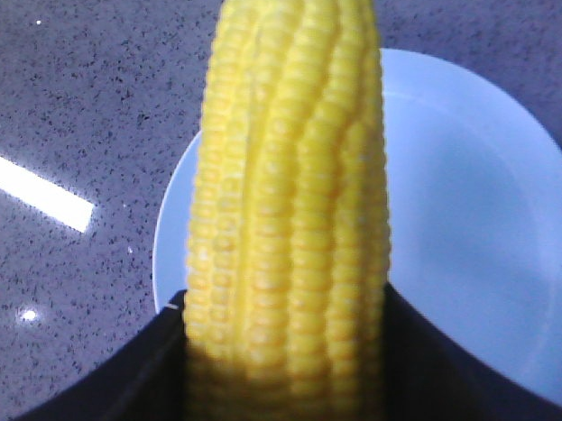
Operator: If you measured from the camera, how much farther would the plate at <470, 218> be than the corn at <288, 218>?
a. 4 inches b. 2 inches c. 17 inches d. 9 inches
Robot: a
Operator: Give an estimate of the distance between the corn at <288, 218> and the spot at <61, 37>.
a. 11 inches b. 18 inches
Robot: a
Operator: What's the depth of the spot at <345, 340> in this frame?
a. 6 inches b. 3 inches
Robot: b
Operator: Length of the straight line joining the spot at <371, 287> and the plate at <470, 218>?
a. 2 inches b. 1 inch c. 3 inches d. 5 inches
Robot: d
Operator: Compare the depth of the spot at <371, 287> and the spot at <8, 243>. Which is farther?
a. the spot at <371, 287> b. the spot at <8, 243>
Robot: b
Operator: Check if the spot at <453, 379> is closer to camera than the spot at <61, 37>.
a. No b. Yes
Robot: b
